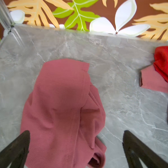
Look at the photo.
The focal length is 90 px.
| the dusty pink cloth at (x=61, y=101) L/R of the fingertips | Left |
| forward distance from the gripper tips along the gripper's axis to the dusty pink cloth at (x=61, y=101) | 112 mm |
